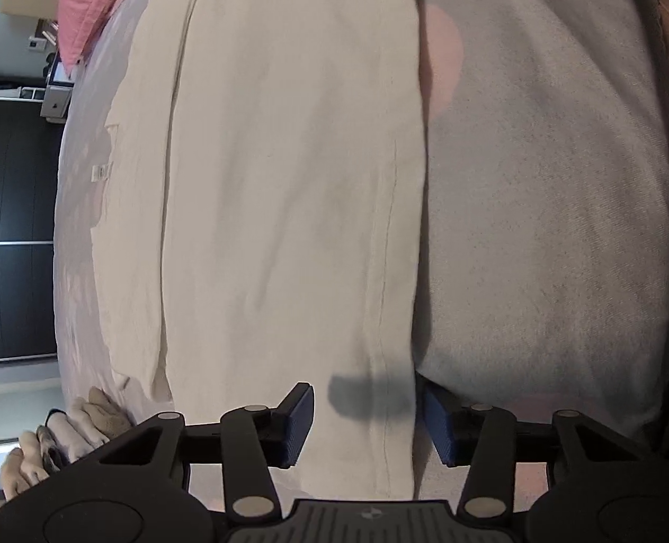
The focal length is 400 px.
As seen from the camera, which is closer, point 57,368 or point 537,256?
point 537,256

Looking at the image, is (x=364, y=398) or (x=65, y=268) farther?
(x=65, y=268)

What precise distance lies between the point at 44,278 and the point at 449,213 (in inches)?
98.40

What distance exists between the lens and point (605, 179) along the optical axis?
0.308 feet

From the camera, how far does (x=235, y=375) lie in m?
0.221

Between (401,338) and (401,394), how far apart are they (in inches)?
0.83

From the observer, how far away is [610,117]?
0.090 meters

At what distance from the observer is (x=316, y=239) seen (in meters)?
0.175

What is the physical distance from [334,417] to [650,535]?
0.141 m

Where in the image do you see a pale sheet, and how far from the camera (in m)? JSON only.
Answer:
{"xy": [543, 182], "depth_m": 0.110}

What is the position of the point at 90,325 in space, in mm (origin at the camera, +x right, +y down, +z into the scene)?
(-443, 87, 612)

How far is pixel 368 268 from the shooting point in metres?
0.154

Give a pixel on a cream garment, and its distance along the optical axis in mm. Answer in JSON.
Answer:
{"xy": [283, 198], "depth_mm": 191}

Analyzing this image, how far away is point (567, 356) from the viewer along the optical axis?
103 millimetres

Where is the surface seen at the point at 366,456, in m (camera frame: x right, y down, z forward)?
(0.012, 0.077, 0.153)

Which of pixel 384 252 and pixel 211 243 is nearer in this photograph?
pixel 384 252

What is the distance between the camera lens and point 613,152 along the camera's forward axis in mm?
91

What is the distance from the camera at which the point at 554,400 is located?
10.4 cm

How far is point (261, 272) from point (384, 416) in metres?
0.098
